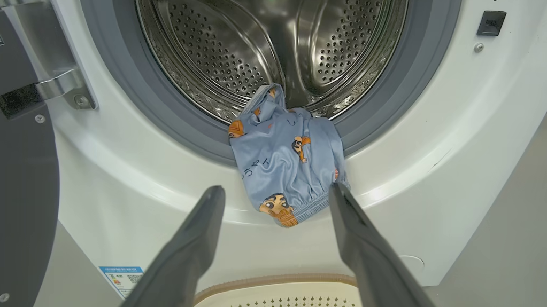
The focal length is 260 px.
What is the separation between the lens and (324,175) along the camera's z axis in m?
0.262

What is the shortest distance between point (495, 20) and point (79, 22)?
0.355 m

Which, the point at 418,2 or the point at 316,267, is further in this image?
the point at 316,267

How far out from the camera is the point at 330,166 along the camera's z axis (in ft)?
0.869

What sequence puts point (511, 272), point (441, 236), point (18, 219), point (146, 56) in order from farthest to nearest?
point (511, 272) > point (441, 236) > point (146, 56) > point (18, 219)

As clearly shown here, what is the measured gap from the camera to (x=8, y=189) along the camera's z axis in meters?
0.187

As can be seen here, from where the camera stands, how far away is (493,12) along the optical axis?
0.207 meters

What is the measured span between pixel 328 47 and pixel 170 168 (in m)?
0.408

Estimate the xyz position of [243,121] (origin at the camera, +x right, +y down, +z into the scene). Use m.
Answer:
(-0.038, -0.041, 0.338)

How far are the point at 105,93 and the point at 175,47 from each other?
0.340 metres

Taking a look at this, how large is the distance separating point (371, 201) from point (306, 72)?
1.104ft

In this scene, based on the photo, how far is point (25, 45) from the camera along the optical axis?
190 millimetres

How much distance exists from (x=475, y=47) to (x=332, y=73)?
351 millimetres

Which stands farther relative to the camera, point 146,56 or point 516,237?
point 516,237

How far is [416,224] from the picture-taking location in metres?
0.340

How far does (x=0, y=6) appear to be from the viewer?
172 millimetres

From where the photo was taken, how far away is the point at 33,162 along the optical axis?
0.204 m

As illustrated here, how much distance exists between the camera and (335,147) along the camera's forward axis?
278mm

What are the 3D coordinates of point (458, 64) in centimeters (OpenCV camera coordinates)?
(17.5, -8.4, 23.5)

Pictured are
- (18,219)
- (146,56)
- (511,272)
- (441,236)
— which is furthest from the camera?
(511,272)

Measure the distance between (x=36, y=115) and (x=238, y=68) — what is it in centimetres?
40.9

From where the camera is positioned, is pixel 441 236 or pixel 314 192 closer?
pixel 314 192

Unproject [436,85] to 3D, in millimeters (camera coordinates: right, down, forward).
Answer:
(160, -67, 249)
